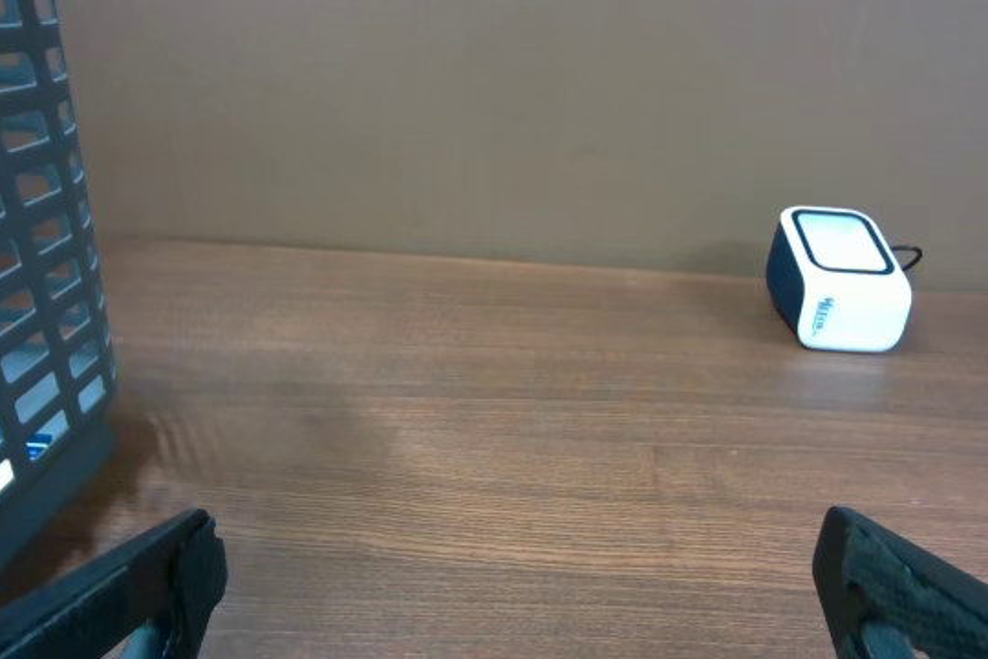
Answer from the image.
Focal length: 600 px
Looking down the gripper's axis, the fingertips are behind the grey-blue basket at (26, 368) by 15.7cm.
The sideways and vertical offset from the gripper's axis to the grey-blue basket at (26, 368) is 22.2cm to the left and 5.9cm down.
